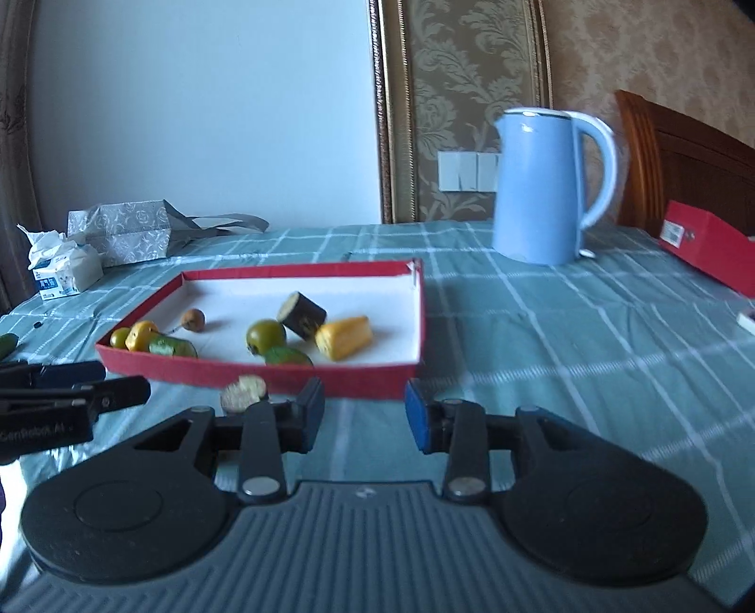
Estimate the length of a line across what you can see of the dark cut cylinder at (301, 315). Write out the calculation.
Actual size ~ 3.3 cm
Opposite edges: (291, 331), (312, 301)
Size in pixels = sqrt((312 - 291)**2 + (331 - 301)**2) = 37 px
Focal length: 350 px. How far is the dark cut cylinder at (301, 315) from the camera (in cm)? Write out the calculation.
Distance = focal length * actual size / size in pixels = 350 * 3.3 / 37 = 31.2 cm
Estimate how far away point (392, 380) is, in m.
0.24
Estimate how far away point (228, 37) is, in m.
0.65
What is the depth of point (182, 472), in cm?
5.5
